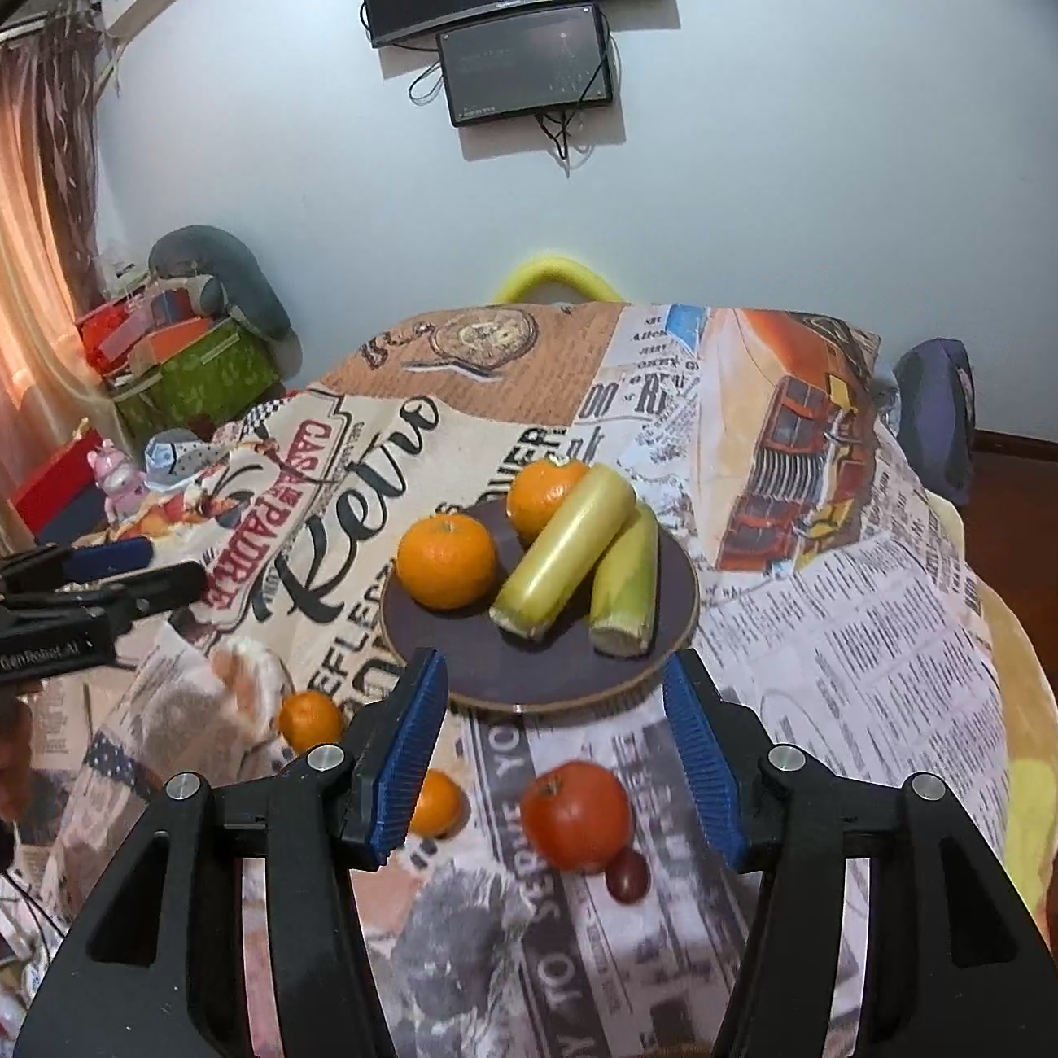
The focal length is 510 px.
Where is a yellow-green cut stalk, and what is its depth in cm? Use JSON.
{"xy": [596, 509], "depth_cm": 28.7}
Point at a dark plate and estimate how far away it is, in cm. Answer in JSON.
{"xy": [496, 670], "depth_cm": 27.2}
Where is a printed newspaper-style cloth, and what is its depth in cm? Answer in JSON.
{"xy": [840, 622], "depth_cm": 26.3}
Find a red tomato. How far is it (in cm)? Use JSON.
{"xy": [577, 806], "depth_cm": 18.3}
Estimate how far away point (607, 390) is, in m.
0.48
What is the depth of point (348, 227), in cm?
116.5
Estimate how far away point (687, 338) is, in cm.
49.9
